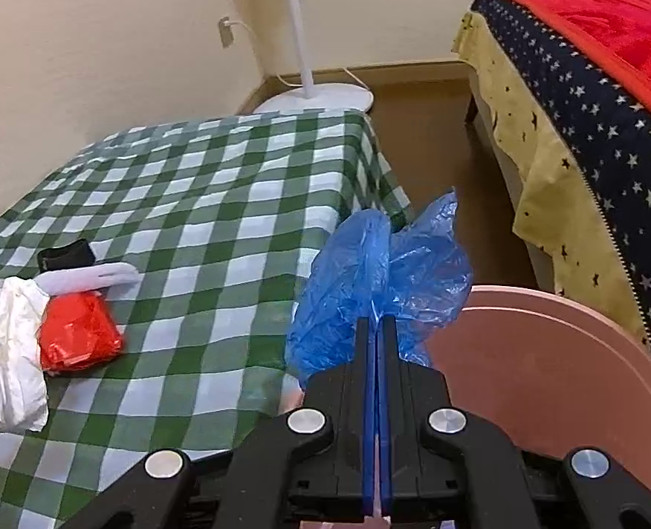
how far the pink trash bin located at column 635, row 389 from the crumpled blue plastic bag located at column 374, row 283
They're about 23.4 centimetres apart.
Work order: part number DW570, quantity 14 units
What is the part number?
The part number is DW570.
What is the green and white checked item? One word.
Tablecloth
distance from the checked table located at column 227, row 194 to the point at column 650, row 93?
Just about 39.4 centimetres.
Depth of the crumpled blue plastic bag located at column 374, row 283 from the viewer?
Around 13.3 centimetres.
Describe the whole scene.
A black gripper holds a crumpled blue plastic bag near a round pink bin. To the left is a table with a green and white checked cloth and a few small items on it, including a red bundle. Star-patterned fabric hangs on the right, and a white stand base sits on the floor at the back.
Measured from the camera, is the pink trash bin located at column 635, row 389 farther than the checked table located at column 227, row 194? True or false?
false
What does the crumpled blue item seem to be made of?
Thin, translucent plastic
